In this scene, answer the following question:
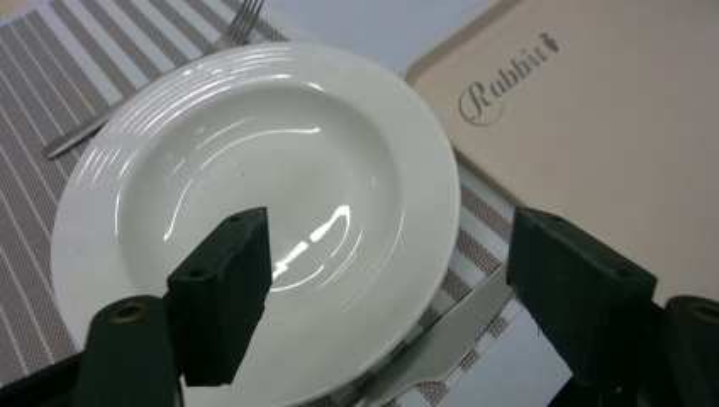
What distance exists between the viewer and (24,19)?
0.324 m

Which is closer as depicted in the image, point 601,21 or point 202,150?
point 202,150

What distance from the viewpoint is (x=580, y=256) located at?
0.073m

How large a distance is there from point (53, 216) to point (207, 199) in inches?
4.15

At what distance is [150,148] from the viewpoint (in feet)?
0.717

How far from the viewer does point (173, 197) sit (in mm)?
220

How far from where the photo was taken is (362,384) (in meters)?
0.180

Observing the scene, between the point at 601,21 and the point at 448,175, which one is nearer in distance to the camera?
the point at 448,175

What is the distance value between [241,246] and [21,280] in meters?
0.223

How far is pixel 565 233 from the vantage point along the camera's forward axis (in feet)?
0.271

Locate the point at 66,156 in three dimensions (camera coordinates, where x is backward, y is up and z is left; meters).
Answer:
(-0.255, 0.033, 0.205)

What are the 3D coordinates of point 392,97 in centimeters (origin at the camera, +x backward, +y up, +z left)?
(-21.7, 6.3, -1.9)

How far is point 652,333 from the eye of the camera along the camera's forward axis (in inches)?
2.52

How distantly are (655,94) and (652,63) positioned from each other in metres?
0.028

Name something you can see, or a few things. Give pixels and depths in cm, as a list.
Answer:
- plate [255, 134]: 24.1 cm
- knife [441, 338]: 18.8 cm

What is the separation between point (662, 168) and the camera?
221mm

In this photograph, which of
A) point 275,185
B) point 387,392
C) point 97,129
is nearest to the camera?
point 387,392

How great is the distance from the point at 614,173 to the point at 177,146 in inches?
10.54
